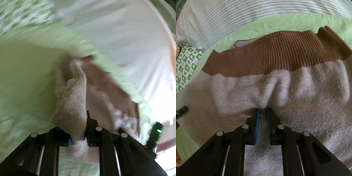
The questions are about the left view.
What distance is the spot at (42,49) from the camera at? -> 18.2 centimeters
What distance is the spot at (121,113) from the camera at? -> 26.5 centimeters
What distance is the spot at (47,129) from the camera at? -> 13.1 centimeters
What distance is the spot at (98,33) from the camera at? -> 25.5 centimeters
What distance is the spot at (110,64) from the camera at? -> 32.3 centimeters
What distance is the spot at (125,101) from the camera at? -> 30.0 centimeters
